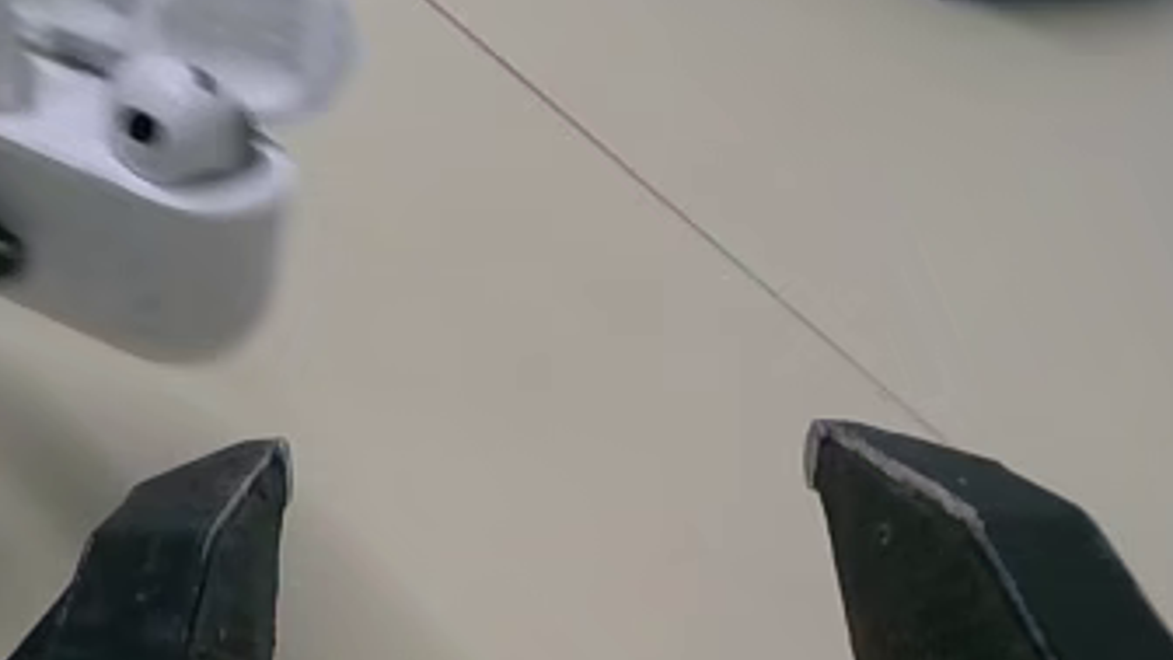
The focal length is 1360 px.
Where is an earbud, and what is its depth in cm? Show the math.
Position in the image: (179, 127)
Endpoints: (113, 118), (249, 118)
Span in the image = 249 - 113 = 136 px
Actual span ~ 1.5 cm
Depth = focal length * actual span / span in the image = 1360 * 1.5 / 136 = 15.0 cm
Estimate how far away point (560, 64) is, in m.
0.423
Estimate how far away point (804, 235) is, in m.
0.388
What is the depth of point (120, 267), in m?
0.159
